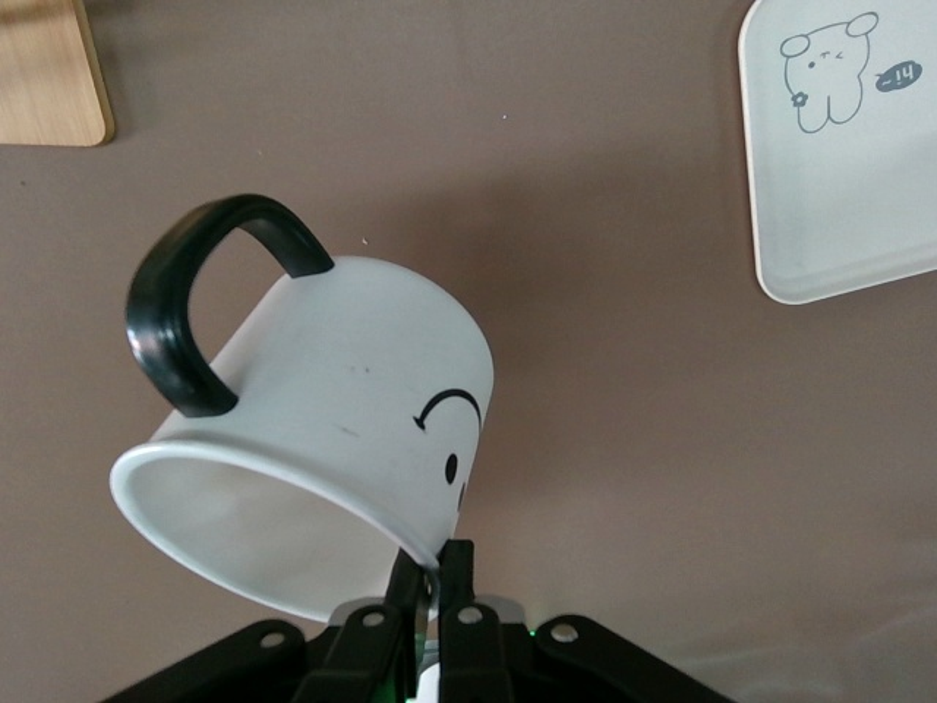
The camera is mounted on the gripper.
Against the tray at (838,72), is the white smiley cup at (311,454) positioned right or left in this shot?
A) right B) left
B

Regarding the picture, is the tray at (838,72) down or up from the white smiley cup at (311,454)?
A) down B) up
B

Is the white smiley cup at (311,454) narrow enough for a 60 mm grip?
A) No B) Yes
A

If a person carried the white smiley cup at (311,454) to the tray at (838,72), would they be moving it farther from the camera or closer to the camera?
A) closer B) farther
B

